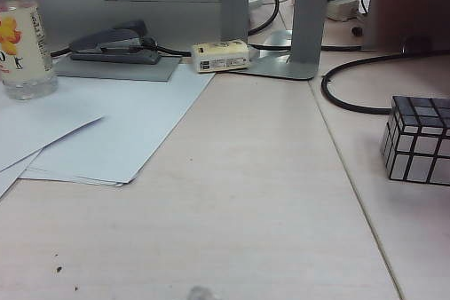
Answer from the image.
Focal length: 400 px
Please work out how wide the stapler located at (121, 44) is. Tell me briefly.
Looks like 5.2 cm.
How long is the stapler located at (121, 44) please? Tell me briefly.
Somewhere around 11.1 cm.
